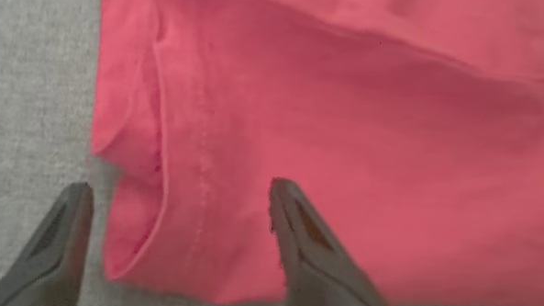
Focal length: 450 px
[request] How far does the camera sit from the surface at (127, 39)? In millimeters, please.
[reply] Maybe 128 millimeters.
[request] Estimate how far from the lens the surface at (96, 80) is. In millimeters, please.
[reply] Roughly 124 millimeters.
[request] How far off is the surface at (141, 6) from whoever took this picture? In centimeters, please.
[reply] It's roughly 13.3 centimeters from the lens.
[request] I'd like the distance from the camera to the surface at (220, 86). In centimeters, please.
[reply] About 12.9 centimeters from the camera.
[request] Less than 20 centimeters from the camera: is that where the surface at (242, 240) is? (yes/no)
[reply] yes
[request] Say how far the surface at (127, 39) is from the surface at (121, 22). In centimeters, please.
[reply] 0.9 centimeters or so.
